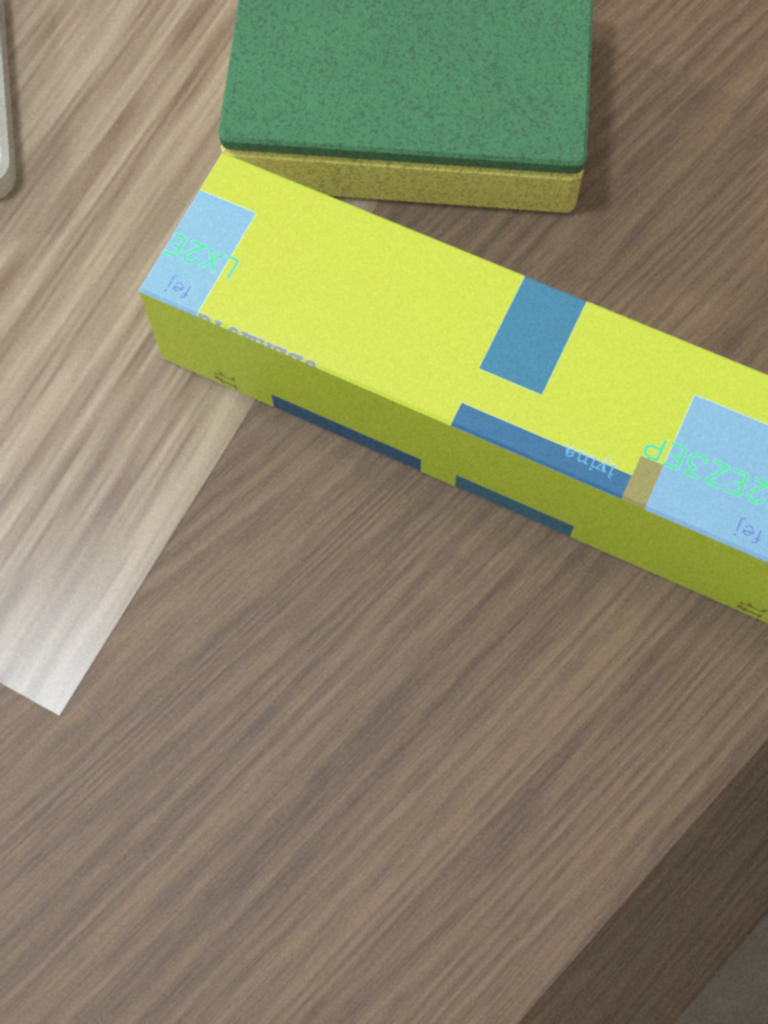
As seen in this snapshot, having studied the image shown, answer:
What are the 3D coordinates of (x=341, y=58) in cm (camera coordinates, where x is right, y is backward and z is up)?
(-1.3, -39.9, 13.6)

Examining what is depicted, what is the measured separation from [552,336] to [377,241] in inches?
2.14

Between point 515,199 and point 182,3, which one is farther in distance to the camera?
point 182,3

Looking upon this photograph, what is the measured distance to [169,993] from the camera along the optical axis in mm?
336

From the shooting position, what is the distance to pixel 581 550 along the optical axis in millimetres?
375

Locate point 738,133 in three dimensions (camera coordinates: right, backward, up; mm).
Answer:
(112, -422, 120)

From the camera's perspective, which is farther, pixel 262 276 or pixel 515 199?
pixel 515 199

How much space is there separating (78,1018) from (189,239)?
0.669ft

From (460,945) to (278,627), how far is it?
9.7cm

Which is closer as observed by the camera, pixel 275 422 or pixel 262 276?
pixel 262 276

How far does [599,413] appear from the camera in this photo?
0.343 m

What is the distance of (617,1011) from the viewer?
100.8 cm

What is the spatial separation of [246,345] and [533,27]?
0.138 m

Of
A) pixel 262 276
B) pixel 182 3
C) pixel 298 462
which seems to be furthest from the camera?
pixel 182 3

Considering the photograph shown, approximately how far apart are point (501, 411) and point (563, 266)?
0.083m

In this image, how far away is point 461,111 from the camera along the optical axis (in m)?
0.392

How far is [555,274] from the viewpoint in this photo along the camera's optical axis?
405 mm

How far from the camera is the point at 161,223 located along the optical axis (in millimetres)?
412

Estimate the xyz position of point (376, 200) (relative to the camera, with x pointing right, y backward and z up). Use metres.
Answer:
(-0.002, -0.414, 0.097)

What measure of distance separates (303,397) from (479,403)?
0.180 feet

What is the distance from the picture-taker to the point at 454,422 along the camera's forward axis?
1.125 ft

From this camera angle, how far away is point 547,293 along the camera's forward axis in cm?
35.5

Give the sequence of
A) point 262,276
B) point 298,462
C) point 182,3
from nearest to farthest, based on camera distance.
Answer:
point 262,276, point 298,462, point 182,3
